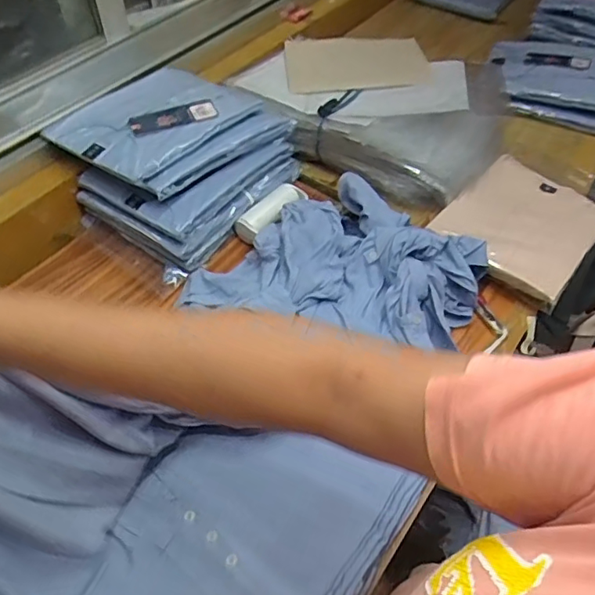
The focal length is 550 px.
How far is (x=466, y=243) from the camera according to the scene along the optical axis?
736 mm

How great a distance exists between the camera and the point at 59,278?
0.745 m

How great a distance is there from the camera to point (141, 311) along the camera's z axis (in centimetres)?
32.2

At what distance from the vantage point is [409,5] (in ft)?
4.495

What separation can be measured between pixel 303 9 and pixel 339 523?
1.020 meters

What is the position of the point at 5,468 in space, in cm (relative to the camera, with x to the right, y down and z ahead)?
(-23.4, 13.8, 44.7)

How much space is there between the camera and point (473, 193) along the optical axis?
85.0cm

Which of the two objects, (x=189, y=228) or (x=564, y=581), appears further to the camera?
(x=189, y=228)

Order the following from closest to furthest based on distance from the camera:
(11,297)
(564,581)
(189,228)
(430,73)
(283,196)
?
(564,581) → (11,297) → (189,228) → (283,196) → (430,73)

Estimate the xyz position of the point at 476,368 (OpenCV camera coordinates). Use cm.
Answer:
(9.3, 3.7, 27.5)

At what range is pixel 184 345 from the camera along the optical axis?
325 millimetres

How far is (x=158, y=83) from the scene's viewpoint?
2.790 feet

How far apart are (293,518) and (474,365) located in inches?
13.74

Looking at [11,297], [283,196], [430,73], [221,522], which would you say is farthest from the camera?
[430,73]

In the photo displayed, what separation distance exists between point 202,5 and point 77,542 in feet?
2.906

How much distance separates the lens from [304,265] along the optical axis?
28.60 inches

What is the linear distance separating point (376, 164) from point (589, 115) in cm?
50.0

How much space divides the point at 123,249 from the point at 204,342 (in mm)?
518

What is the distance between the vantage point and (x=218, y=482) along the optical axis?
1.843 feet

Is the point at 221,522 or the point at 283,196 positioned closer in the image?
the point at 221,522

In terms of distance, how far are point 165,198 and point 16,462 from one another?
0.399 m

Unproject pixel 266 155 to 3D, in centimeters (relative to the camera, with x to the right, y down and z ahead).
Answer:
(-4.4, -20.7, 82.0)

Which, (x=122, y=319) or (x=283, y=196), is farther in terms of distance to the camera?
(x=283, y=196)
